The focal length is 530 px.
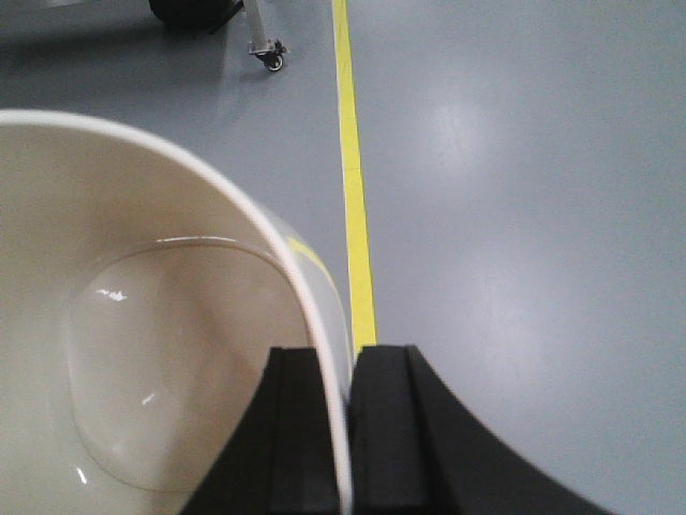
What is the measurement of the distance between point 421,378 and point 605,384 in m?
1.137

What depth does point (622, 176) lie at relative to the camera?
140.4cm

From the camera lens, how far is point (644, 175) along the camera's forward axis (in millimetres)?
1397

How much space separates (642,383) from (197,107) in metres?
1.513

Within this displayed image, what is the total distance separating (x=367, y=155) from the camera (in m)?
1.573

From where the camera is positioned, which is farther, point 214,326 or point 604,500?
point 604,500

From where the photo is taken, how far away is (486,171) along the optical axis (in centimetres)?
147.7

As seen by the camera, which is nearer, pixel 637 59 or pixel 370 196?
pixel 370 196

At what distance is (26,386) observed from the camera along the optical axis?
18.8 cm

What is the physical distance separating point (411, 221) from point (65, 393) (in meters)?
1.243

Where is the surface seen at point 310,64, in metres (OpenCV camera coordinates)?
(-0.117, -0.617, 1.889)

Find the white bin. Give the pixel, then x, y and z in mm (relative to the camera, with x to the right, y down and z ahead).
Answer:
(130, 323), at (-78, 31, 195)

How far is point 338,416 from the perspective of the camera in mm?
94

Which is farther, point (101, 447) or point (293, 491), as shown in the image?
point (101, 447)

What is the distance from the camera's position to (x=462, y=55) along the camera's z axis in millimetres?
1817

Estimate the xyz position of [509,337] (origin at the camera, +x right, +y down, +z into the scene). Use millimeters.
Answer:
(364, 216, 1166)

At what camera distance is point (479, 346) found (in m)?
1.162

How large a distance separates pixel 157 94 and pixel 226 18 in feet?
1.485
